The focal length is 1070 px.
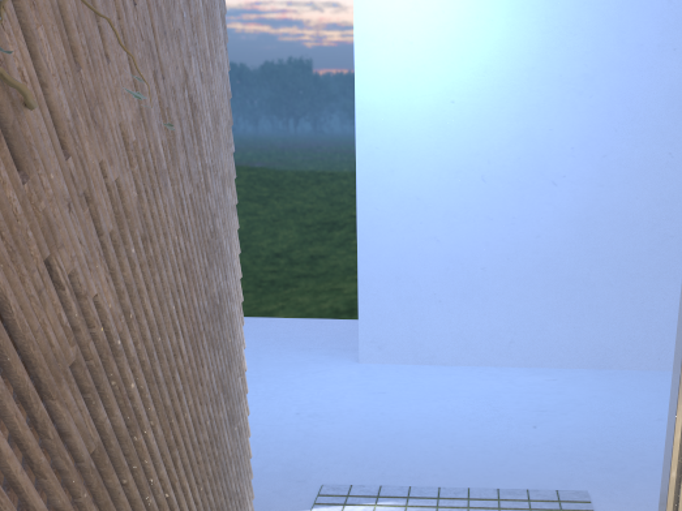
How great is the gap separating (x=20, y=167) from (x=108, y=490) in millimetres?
778

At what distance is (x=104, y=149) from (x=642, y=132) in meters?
7.67

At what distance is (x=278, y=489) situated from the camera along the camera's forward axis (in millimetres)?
6242

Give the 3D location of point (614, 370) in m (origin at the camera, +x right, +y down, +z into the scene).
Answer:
(2.45, 0.98, 9.72)

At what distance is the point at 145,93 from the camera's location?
3.15m

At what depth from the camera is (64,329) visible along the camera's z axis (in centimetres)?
210

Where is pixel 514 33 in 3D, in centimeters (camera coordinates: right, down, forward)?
(143, -170, 964)

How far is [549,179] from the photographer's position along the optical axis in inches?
382

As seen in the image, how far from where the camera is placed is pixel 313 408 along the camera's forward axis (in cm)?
827

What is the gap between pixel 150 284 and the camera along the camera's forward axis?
9.94 feet

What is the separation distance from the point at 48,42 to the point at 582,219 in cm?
793

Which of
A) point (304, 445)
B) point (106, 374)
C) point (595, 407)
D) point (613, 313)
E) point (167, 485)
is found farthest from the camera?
point (613, 313)

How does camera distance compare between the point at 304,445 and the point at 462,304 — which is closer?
the point at 304,445

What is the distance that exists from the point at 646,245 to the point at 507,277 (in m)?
1.22

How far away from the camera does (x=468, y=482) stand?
633cm

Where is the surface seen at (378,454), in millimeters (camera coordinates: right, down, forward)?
(229, 1245, 6984)

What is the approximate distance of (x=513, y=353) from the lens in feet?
32.4

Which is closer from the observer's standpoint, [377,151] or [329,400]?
[329,400]

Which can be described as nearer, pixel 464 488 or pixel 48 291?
pixel 48 291

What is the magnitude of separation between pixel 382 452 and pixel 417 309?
3.04m

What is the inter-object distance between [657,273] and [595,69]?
1.71 m

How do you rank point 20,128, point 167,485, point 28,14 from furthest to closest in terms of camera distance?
point 167,485 → point 28,14 → point 20,128

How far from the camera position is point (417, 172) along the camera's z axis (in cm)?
982
